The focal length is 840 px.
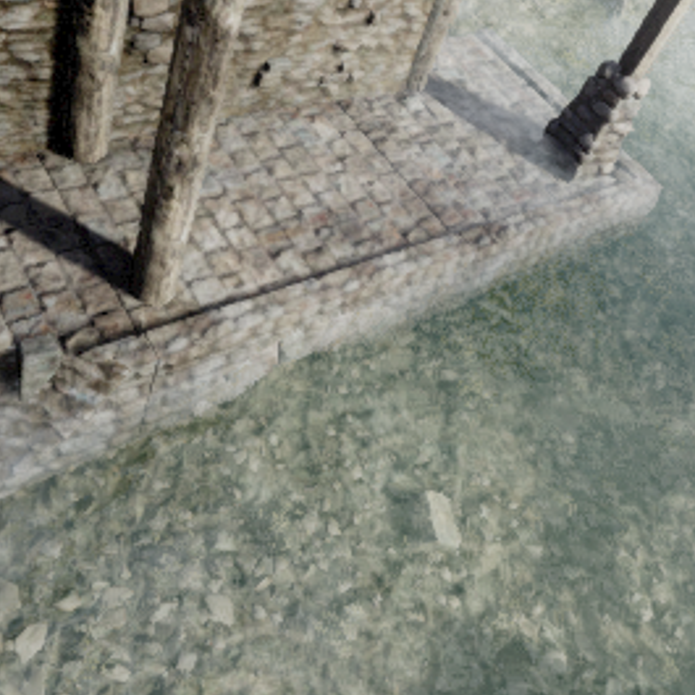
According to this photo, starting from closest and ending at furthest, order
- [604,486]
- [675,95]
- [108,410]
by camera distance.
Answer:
[108,410] → [604,486] → [675,95]

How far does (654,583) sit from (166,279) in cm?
583

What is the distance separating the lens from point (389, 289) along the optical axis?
9.09m

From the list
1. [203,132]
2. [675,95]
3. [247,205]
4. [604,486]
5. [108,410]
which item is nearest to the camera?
[203,132]

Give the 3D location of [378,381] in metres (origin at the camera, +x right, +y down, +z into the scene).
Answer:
(0.36, 0.30, 9.55)

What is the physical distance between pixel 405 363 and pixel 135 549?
357 cm

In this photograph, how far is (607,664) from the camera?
854 cm

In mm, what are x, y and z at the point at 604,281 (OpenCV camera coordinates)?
(3514, -966, 11464)

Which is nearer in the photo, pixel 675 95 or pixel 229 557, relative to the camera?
pixel 229 557

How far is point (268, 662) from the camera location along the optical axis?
7.66 meters

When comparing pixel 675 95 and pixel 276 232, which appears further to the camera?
pixel 675 95

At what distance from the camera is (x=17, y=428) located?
7550 mm

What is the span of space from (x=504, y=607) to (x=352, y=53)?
6.51m

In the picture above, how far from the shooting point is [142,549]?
7.78 m

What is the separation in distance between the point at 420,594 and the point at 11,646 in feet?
11.6

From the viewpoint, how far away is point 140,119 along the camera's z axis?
9023 millimetres

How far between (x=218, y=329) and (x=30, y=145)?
9.50 ft

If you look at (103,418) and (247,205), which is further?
(247,205)

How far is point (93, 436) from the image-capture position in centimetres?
786

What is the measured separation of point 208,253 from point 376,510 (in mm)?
3047

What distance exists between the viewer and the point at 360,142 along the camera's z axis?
408 inches

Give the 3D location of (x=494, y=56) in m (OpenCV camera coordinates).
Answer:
(2.37, -4.70, 12.83)

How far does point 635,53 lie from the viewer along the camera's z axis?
402 inches
